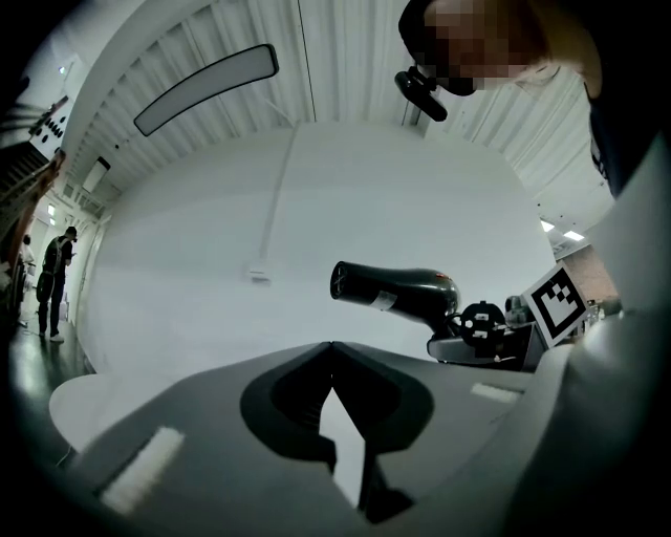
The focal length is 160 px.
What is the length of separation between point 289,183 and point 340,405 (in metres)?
1.060

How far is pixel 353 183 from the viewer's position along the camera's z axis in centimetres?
77.4

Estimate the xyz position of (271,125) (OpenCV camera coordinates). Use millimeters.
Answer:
(-539, -1202, 1017)

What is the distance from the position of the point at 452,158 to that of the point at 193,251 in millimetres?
1783

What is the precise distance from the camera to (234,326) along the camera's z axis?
22.77 inches

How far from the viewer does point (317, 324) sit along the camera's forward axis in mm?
572

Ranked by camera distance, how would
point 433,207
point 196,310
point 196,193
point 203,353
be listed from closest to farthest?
1. point 203,353
2. point 196,310
3. point 433,207
4. point 196,193

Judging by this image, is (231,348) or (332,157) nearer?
(231,348)

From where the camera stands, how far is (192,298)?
622mm

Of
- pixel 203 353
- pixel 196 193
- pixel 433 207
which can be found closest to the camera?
pixel 203 353

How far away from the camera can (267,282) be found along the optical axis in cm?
63.0

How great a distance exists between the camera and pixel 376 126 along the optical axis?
0.982 metres

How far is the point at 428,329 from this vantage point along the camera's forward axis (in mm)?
541

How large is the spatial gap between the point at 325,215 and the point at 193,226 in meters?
0.815

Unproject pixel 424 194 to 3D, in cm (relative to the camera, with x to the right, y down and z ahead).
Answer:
(48.0, -39.1, 74.1)

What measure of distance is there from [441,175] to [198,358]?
64.91 inches

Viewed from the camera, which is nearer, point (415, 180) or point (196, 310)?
point (196, 310)

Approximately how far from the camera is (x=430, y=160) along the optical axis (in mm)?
838

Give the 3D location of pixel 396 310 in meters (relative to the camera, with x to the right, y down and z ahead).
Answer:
(0.080, 0.057, 0.193)

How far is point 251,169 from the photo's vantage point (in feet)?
2.832

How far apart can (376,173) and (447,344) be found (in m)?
0.894

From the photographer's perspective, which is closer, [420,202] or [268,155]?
[420,202]

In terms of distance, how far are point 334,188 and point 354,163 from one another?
0.243 m
